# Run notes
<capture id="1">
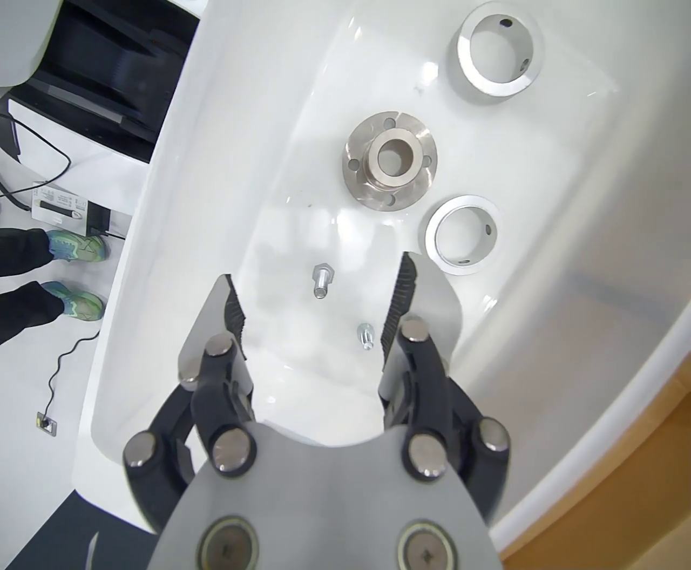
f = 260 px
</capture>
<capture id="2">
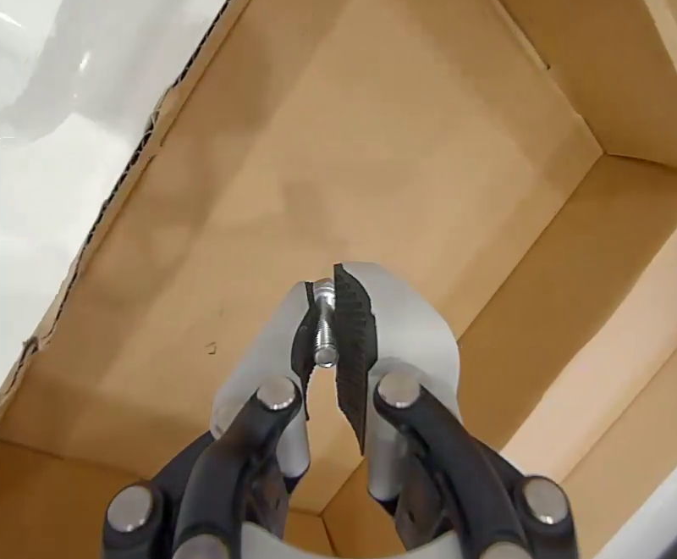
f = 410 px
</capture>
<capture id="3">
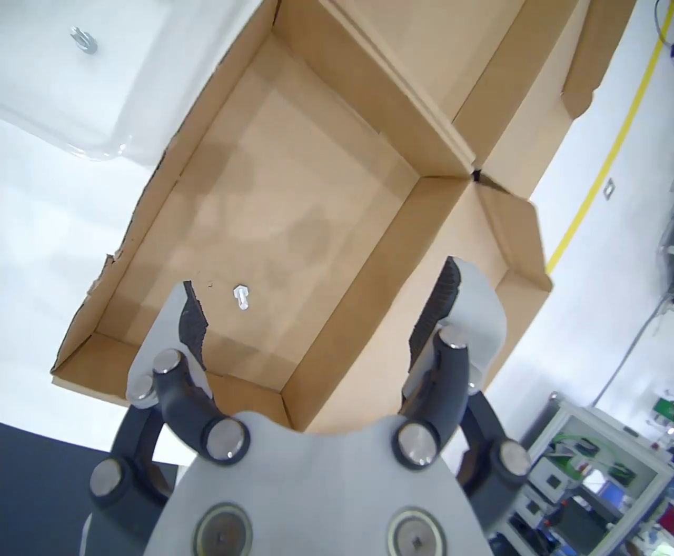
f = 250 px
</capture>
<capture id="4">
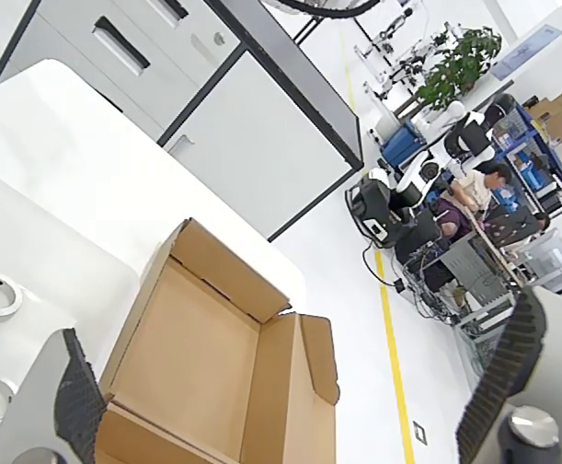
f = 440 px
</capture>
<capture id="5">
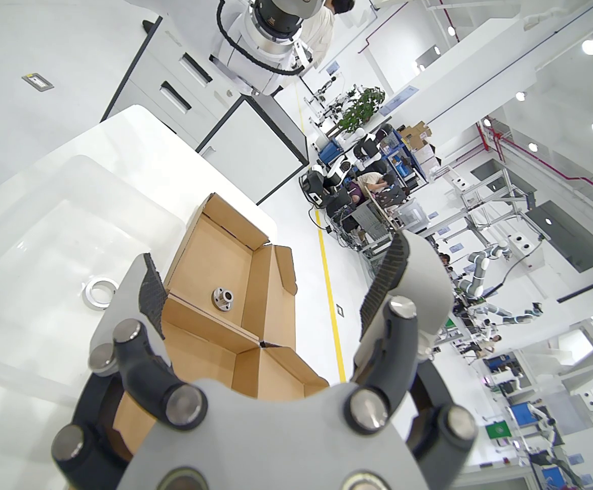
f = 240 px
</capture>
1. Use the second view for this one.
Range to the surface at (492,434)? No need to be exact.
22 centimetres
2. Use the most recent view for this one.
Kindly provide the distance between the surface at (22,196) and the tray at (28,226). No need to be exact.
5 centimetres
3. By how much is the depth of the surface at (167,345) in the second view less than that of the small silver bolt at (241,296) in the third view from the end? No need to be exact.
4 centimetres
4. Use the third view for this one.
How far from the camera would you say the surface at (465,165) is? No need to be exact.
23 centimetres
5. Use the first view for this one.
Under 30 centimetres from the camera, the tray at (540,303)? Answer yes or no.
yes
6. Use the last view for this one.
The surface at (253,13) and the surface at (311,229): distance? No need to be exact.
301 centimetres
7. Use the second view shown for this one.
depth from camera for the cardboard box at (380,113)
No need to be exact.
20 centimetres
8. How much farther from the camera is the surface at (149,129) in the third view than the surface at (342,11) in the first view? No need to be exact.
6 centimetres
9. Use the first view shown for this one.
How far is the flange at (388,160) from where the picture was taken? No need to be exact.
15 centimetres
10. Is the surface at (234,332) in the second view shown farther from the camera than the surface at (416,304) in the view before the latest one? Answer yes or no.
no
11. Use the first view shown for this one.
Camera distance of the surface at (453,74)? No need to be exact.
14 centimetres
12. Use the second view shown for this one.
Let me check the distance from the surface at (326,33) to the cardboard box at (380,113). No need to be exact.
4 centimetres
